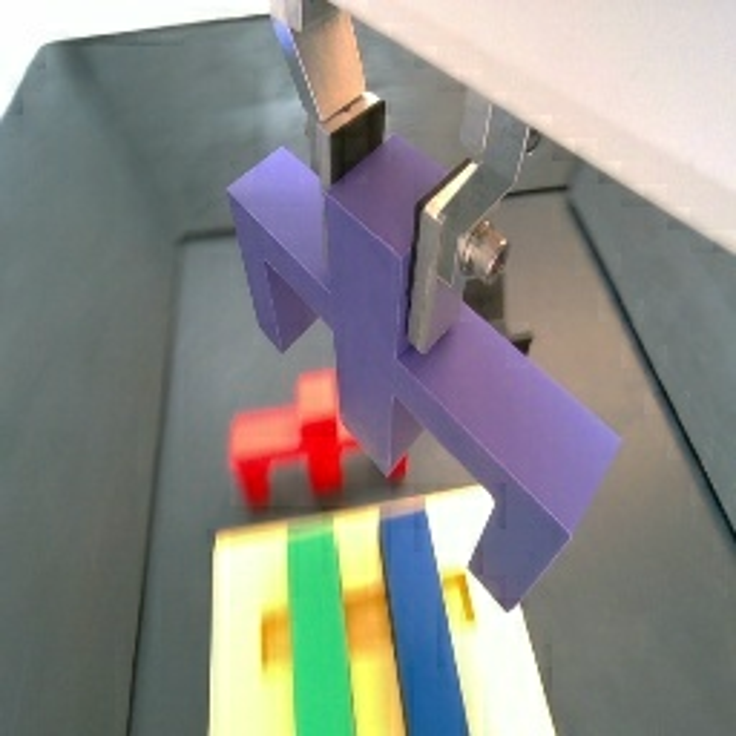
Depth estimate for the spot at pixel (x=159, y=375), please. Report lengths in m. 0.497 m
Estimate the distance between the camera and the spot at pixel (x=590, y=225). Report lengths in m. 0.595 m
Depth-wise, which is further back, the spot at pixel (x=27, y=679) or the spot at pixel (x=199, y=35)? the spot at pixel (x=199, y=35)
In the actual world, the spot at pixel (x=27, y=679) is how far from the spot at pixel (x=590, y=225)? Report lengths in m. 0.680 m
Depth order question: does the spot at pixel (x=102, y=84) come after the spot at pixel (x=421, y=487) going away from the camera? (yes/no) yes
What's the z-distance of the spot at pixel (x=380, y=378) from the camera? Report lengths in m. 0.170 m
